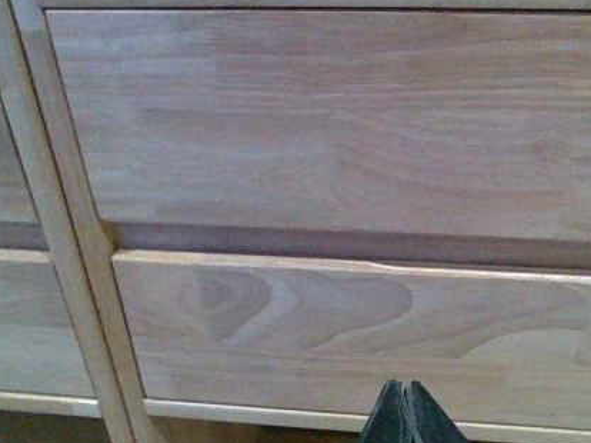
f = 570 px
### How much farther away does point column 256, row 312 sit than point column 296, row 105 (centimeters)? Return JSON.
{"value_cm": 7.6}

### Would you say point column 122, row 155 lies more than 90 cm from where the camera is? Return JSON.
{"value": false}

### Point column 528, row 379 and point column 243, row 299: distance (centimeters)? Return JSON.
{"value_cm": 21.1}

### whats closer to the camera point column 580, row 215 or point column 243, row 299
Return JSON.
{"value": "point column 580, row 215"}

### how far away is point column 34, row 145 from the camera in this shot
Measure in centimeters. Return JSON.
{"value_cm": 36.6}

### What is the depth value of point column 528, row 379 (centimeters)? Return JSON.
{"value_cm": 38.5}

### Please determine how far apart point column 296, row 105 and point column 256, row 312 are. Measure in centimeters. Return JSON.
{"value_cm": 15.2}

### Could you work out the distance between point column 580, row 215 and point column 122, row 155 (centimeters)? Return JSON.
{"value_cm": 27.9}

